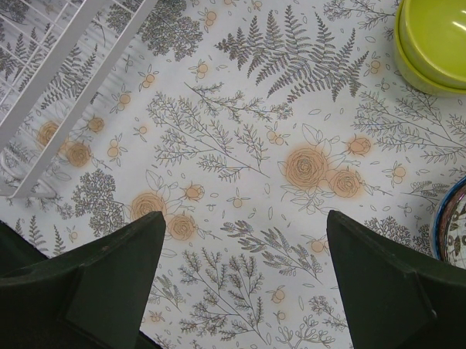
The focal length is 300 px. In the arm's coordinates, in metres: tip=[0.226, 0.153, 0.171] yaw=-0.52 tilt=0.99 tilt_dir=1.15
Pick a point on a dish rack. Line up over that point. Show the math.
Dish rack: pixel (57, 49)
Going straight down, the gripper lands at: (270, 215)
Gap right in the image: about -0.156 m
Gap up in the image: about 0.127 m
Image right, in the arm's axes = (cos(yaw), sin(yaw)) = (cos(-0.52), sin(-0.52)) = (0.868, -0.497)
Image up, in the arm's axes = (-sin(yaw), cos(yaw)) = (0.497, 0.868)
Move = gap right * image right + gap up * image up = -0.156 * (0.868, -0.497) + 0.127 * (0.497, 0.868) = (-0.072, 0.188) m
Goal = tip + move = (0.226, 0.153) + (-0.072, 0.188) = (0.154, 0.341) m
Distance to move = sqrt((-0.072)^2 + 0.188^2) = 0.201 m
Lined up to begin with (within 0.02 m)? 0.201 >= 0.02, so no
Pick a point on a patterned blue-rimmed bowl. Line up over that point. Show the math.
Patterned blue-rimmed bowl: pixel (435, 236)
Going straight down, the gripper lands at: (270, 215)
Gap right in the image: about 0.129 m
Gap up in the image: about -0.015 m
Image right, in the arm's axes = (cos(yaw), sin(yaw)) = (cos(-0.52), sin(-0.52)) = (0.868, -0.497)
Image up, in the arm's axes = (-sin(yaw), cos(yaw)) = (0.497, 0.868)
Move = gap right * image right + gap up * image up = 0.129 * (0.868, -0.497) + (-0.015) * (0.497, 0.868) = (0.105, -0.077) m
Goal = tip + move = (0.226, 0.153) + (0.105, -0.077) = (0.331, 0.076) m
Distance to move = sqrt(0.105^2 + (-0.077)^2) = 0.130 m
Lined up to begin with (within 0.02 m)? 0.130 >= 0.02, so no
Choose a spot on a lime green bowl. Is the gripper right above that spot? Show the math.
Lime green bowl: pixel (447, 25)
Going straight down, the gripper lands at: (270, 215)
Gap right in the image: about 0.157 m
Gap up in the image: about 0.165 m
Image right, in the arm's axes = (cos(yaw), sin(yaw)) = (cos(-0.52), sin(-0.52)) = (0.868, -0.497)
Image up, in the arm's axes = (-sin(yaw), cos(yaw)) = (0.497, 0.868)
Move = gap right * image right + gap up * image up = 0.157 * (0.868, -0.497) + 0.165 * (0.497, 0.868) = (0.218, 0.065) m
Goal = tip + move = (0.226, 0.153) + (0.218, 0.065) = (0.444, 0.218) m
Distance to move = sqrt(0.218^2 + 0.065^2) = 0.227 m
Lined up (within 0.02 m)? 0.227 >= 0.02, so no
